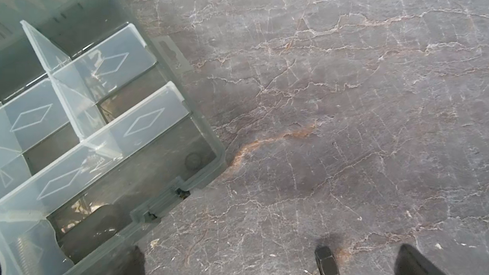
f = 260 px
Toward which side of the frame must the black nut at x=327, y=265 be moved to get to the containers at x=24, y=134? Say left or right.
left
Should the gripper move down or up in the image to line up with the black nut at x=327, y=265?
down
vertically in the picture, does the containers at x=24, y=134 go down or up to reach the black nut at x=327, y=265?
down
